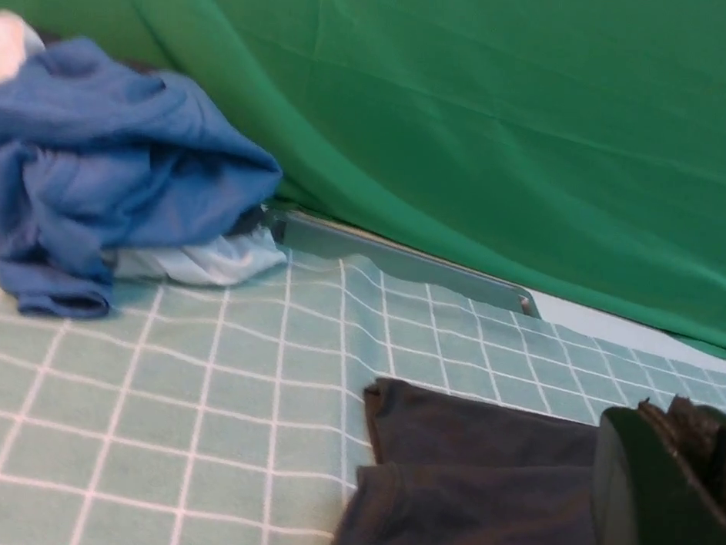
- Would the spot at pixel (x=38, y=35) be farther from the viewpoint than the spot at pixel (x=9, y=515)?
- Yes.
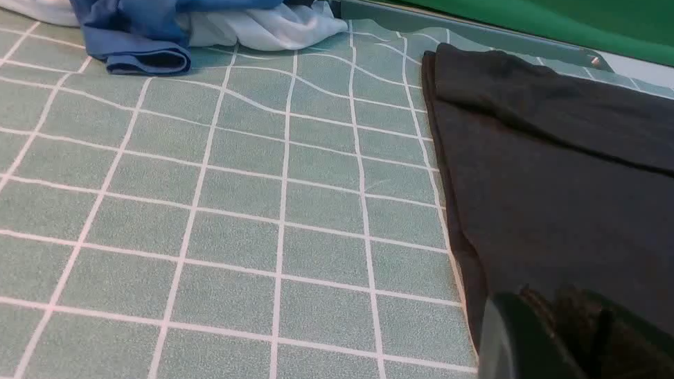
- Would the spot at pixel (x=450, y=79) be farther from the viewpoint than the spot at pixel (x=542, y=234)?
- Yes.
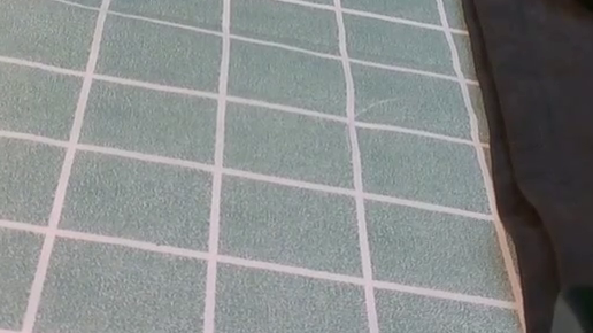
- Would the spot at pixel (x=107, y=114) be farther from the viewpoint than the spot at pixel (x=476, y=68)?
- No.
